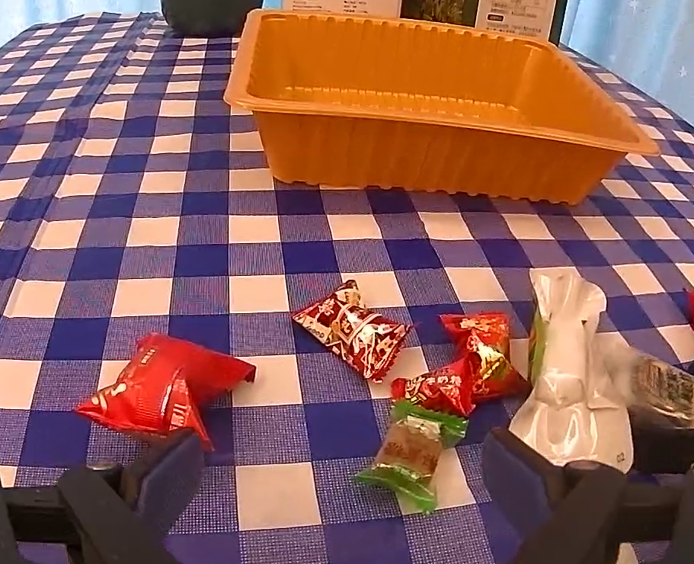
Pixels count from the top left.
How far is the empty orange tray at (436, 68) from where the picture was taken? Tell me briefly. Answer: Close to 47.3cm.
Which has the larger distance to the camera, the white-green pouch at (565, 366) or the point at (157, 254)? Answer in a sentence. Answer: That would be the point at (157, 254).
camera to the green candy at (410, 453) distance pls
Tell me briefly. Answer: 19.5cm.
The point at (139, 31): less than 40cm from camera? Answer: Nope.
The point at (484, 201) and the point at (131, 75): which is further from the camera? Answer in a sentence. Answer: The point at (131, 75) is deeper.
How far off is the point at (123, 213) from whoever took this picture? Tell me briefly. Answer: 31.5cm or so.
